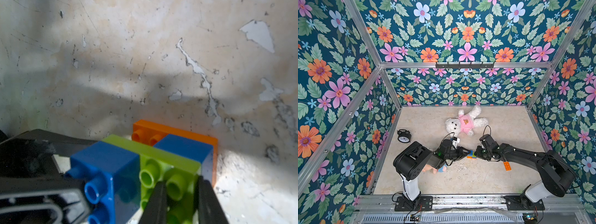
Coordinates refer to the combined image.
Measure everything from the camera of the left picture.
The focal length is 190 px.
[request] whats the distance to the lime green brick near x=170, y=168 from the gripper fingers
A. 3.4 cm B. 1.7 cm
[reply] B
